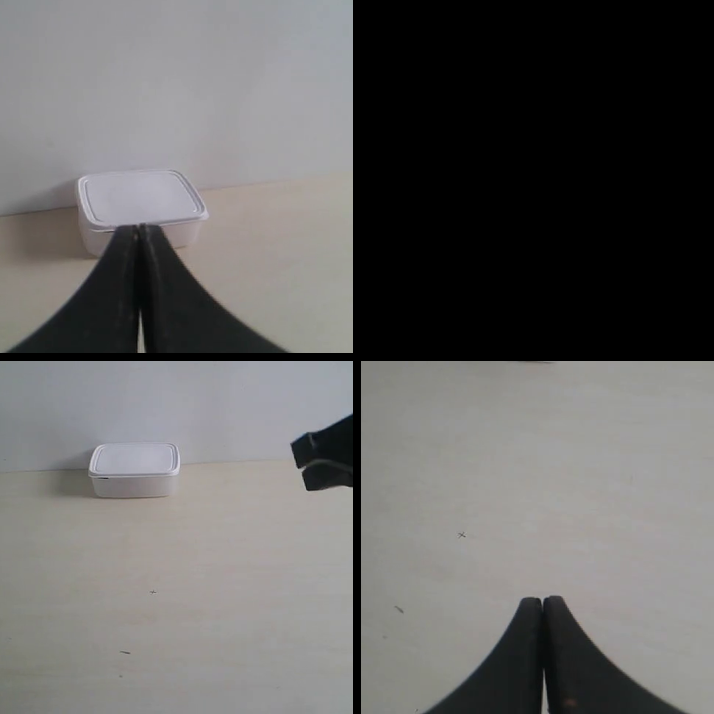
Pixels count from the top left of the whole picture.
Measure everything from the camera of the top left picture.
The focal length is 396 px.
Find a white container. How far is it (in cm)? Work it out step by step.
Pixel: (140, 202)
Endpoints: (79, 217), (204, 202)
Size in pixels = √((204 - 79)² + (217 - 202)²) = 126 px
Actual size ≈ 19.4 cm
Distance = focal length · actual size / size in pixels = 396 · 19.4 / 126 = 61.0 cm
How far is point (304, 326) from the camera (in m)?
0.51
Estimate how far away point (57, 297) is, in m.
0.52
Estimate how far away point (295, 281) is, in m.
0.58
